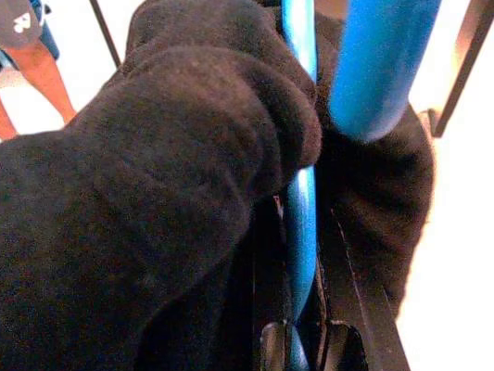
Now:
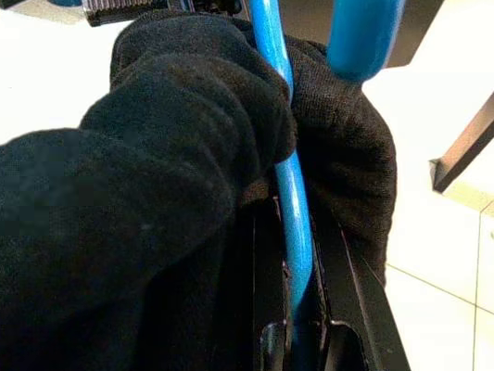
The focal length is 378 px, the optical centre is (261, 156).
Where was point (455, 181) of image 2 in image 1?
[451, 122]
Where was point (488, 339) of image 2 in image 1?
out of view
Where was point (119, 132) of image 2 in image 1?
on the gripper
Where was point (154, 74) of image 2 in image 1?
on the gripper
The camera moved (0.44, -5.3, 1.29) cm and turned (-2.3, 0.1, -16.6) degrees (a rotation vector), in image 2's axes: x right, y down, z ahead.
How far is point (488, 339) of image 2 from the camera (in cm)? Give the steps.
Match in image 1: out of view, so can't triangulate
Depth by eye ≈ 89.1 cm
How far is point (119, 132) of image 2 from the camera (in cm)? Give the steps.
Match in image 1: it moves with the camera, so can't triangulate
Depth by eye ≈ 6.1 cm
